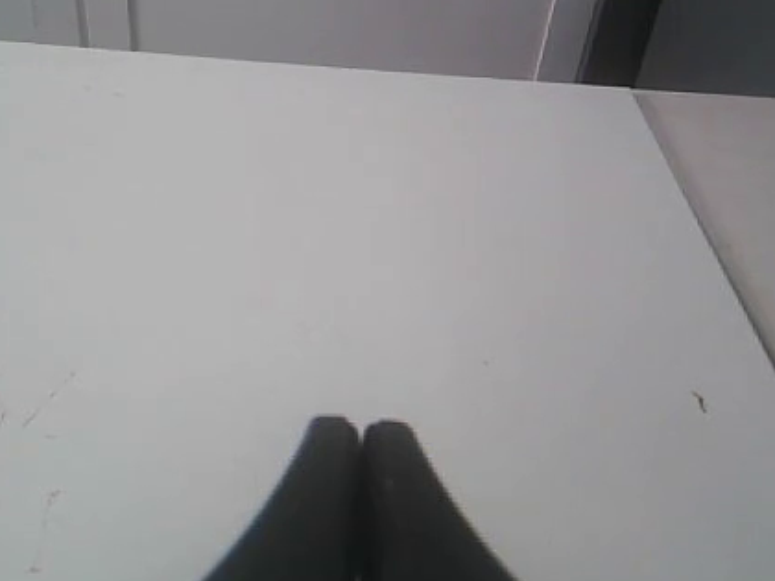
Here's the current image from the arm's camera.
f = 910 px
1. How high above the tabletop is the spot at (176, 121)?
0.0 centimetres
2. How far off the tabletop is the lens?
35.0 centimetres
